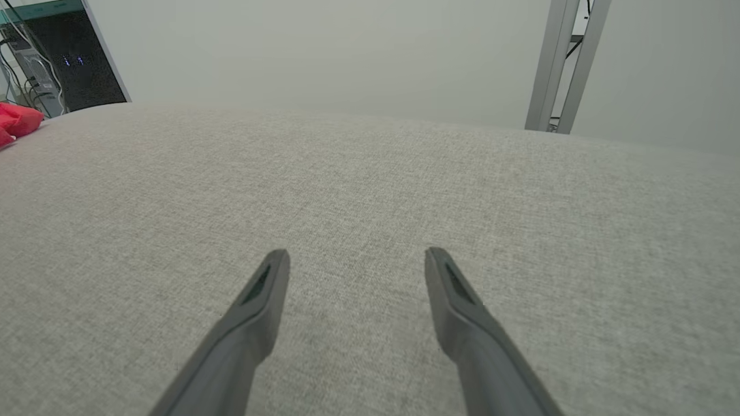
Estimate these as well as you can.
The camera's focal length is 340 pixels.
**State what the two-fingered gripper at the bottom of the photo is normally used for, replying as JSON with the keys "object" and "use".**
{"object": "two-fingered gripper", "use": "grasping and holding objects"}

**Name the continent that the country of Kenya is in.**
Kenya is in Africa.

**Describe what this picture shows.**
Two dark grey gripper fingers point out over a wide, empty surface with a grey fabric-like texture, with pale panels, metal uprights, some cables and a bit of something red in the background.

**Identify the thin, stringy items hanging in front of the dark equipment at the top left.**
They are cables.

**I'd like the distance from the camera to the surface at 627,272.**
approximately 12.7cm

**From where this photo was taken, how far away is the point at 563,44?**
approximately 47.7cm

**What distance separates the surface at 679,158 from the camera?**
approximately 21.0cm

